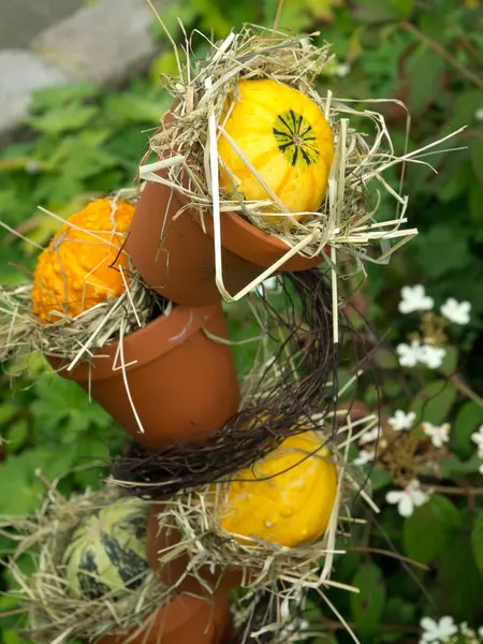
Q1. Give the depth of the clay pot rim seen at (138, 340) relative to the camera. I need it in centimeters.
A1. Maybe 88.7 cm.

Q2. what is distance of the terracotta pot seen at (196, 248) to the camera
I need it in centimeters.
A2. It's roughly 83.3 cm from the lens.

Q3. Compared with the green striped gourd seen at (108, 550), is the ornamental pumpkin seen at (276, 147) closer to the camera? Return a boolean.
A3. true

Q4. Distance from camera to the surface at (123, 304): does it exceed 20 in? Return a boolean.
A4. true

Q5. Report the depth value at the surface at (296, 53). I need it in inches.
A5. About 34.8 in.

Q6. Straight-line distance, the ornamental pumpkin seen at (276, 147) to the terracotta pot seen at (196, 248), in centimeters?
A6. That's roughly 8.3 cm.

